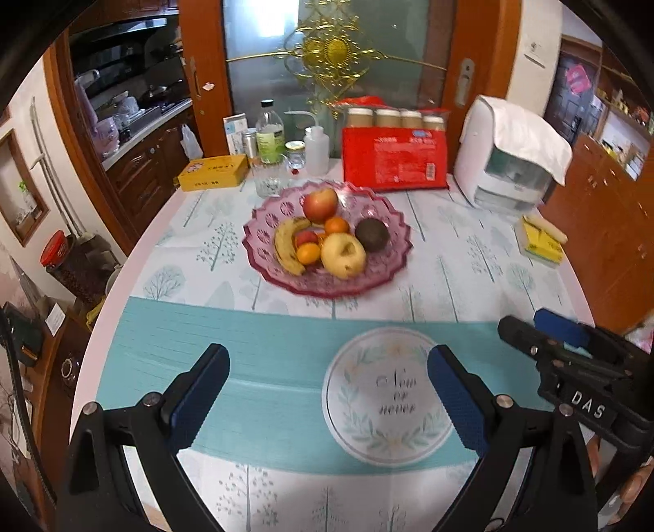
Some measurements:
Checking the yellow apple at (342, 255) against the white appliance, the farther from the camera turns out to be the white appliance.
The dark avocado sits 39.4 cm from the camera.
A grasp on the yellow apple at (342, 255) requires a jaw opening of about 6.8 cm.
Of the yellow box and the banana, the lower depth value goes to the banana.
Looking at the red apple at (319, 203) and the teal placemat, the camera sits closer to the teal placemat.
